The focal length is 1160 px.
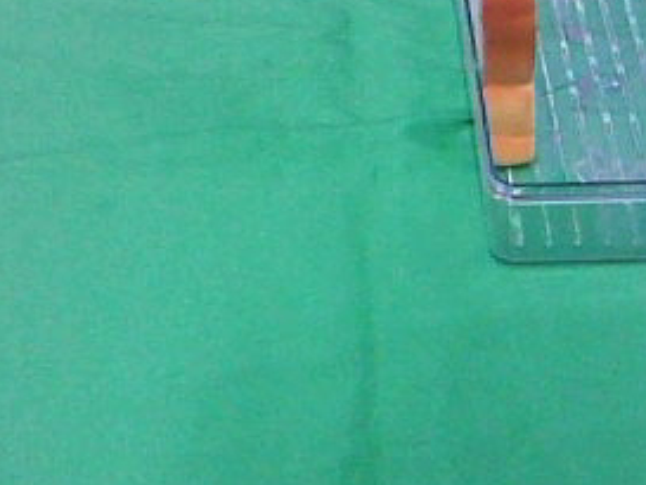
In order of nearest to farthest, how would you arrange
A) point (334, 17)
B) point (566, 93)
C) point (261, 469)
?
point (261, 469)
point (566, 93)
point (334, 17)

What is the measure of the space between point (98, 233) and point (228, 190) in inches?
2.15

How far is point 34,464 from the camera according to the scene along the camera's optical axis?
40.0 centimetres

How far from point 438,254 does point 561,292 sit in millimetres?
48

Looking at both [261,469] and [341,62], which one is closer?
[261,469]

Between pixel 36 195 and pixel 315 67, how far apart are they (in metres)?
0.134

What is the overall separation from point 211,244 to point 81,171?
69mm

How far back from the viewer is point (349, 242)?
45.4 cm

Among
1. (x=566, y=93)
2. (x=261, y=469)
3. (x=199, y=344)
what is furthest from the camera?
(x=566, y=93)

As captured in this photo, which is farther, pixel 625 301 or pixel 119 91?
pixel 119 91

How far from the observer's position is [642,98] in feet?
1.630

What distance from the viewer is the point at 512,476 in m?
0.392

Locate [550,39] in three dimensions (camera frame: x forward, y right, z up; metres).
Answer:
(0.521, 0.102, 0.091)

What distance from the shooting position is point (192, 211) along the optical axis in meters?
0.466

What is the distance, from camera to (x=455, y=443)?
401 millimetres

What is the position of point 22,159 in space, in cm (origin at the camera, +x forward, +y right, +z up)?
(48.5, -12.5, 3.5)

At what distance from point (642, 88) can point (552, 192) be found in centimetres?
11.5

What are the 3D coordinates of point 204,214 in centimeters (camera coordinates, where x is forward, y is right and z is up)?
(46.5, -4.7, 1.1)

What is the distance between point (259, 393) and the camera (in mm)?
414

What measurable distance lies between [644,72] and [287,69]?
15.6 cm

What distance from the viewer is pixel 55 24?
1.760 ft

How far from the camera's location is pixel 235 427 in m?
0.407
